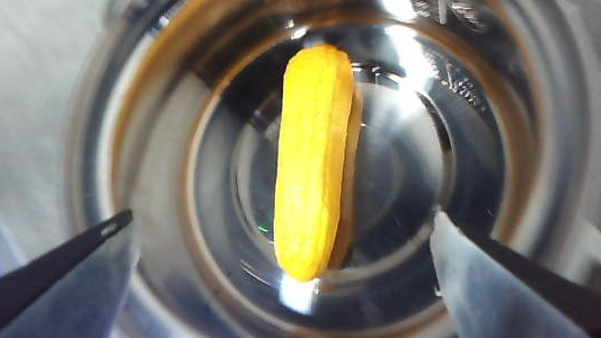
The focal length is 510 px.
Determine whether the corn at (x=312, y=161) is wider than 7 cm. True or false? False.
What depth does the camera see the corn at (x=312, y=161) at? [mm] Estimated at 265 mm.
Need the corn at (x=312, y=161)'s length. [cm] Roughly 12.9 cm at its longest.
